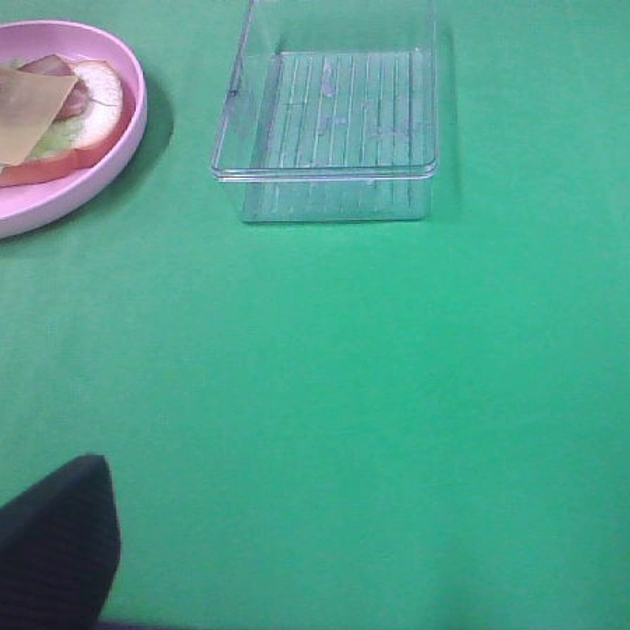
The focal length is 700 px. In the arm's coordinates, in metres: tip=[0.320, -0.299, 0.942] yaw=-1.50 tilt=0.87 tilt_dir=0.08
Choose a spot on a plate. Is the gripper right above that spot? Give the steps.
Plate: pixel (7, 226)
Where the gripper would land: (367, 617)
Offset right in the image ~ -0.216 m
Offset up in the image ~ 0.223 m
Image right, in the arm's axes = (cos(yaw), sin(yaw)) = (cos(-1.50), sin(-1.50)) = (0.071, -0.997)
Image up, in the arm's axes = (-sin(yaw), cos(yaw)) = (0.997, 0.071)
Move = offset right * image right + offset up * image up = -0.216 * (0.071, -0.997) + 0.223 * (0.997, 0.071) = (0.207, 0.231) m
Goal = tip + move = (0.320, -0.299) + (0.207, 0.231) = (0.527, -0.068) m
Distance to move = sqrt(0.207**2 + 0.231**2) = 0.310 m
Lined up (within 0.02 m)? 0.310 >= 0.02, so no
